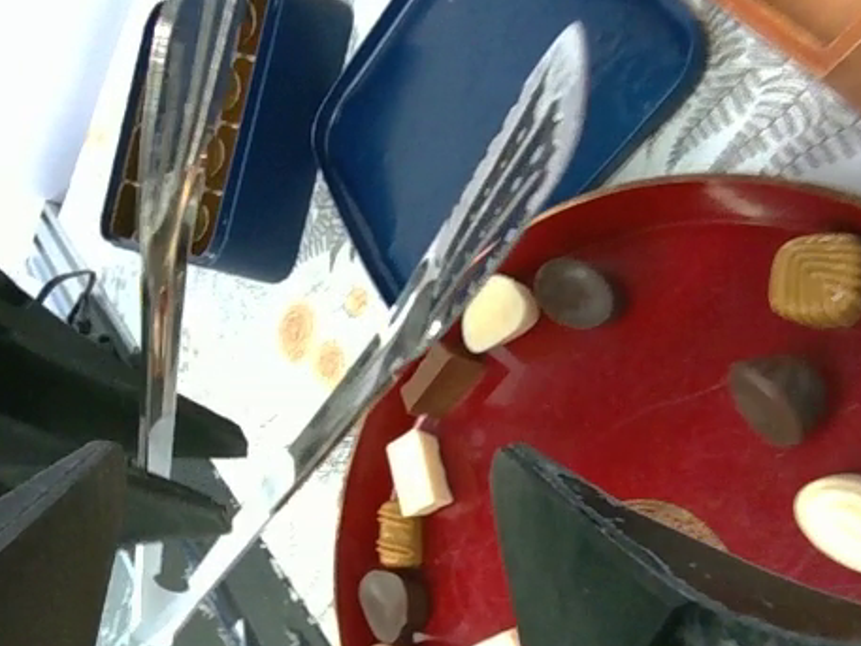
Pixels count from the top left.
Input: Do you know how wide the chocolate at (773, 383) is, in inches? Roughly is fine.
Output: About 1 in.
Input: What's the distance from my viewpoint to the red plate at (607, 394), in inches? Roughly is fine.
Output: About 13 in.
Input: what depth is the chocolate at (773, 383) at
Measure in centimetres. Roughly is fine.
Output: About 26 cm.
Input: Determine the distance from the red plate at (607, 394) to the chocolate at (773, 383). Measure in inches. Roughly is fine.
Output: About 3 in.
